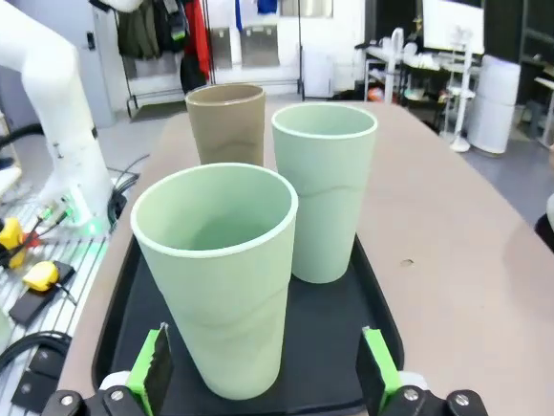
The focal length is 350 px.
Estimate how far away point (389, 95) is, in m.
2.541
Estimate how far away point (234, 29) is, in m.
3.304
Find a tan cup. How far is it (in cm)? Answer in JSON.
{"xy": [226, 112], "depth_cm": 31.8}
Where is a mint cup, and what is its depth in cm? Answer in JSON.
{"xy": [213, 227], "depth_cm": 22.5}
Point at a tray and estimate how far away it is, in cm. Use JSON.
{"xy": [315, 387], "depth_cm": 25.0}
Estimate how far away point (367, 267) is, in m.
0.333
